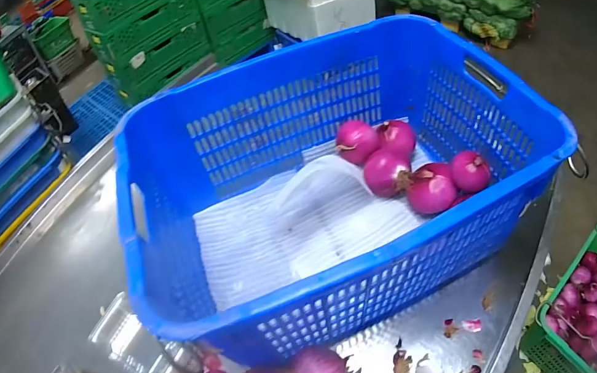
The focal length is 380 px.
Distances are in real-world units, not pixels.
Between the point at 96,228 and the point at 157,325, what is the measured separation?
0.608m

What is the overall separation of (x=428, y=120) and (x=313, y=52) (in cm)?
29.0

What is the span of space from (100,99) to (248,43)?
1184 millimetres

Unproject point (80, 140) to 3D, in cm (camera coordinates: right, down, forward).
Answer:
(-140.0, -32.1, 212.6)

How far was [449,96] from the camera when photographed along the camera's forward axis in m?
0.665

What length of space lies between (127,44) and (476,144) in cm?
186.3

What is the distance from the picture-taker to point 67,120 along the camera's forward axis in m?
2.195

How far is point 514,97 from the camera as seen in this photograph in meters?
0.502

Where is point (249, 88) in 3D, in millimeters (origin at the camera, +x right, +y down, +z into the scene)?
(-85, -171, 639)

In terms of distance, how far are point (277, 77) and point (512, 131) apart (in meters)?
0.408

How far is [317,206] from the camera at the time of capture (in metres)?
0.740

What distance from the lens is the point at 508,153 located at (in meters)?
0.557

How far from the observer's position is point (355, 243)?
676 mm

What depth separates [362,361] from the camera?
0.548 m

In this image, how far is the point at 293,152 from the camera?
772mm

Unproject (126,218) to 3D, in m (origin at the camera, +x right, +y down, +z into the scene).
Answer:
(-0.209, 0.036, 0.424)

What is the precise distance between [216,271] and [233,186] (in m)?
0.188

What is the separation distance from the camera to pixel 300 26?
2.124 metres
